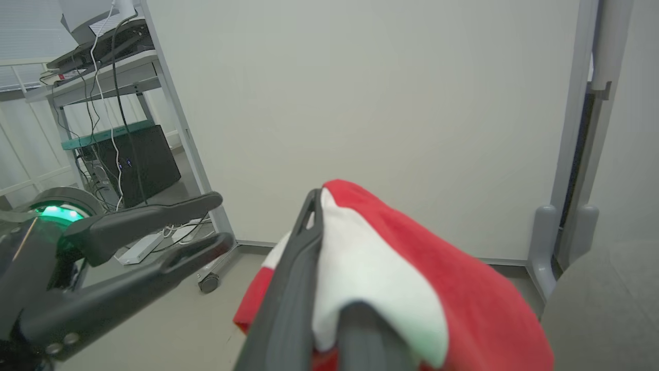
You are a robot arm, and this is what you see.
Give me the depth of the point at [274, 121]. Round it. The camera is 0.69 m from the point at [274, 121].
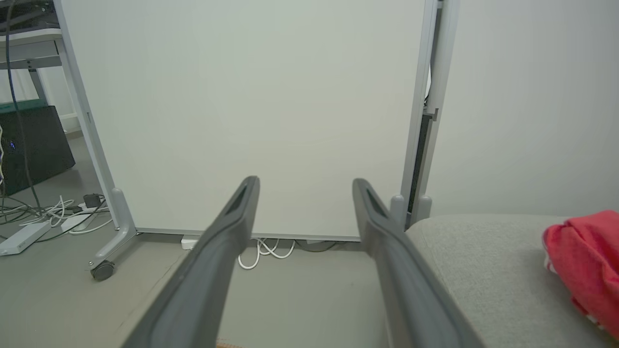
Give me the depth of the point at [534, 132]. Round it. The camera is 0.61 m from the point at [534, 132].
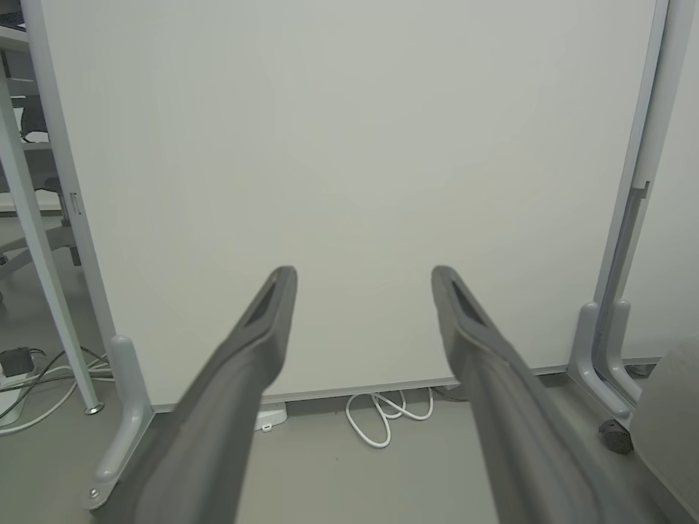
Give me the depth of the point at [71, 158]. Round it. The camera is 0.57 m from the point at [71, 158].
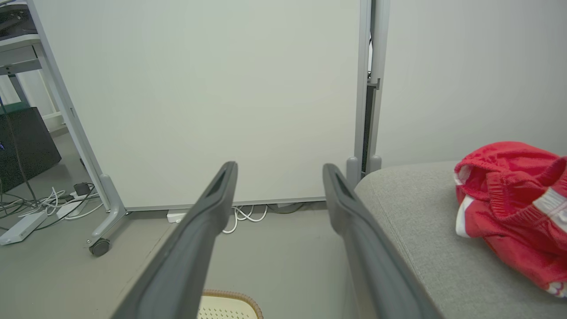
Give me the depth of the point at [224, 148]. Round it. The camera is 0.77 m from the point at [224, 148].
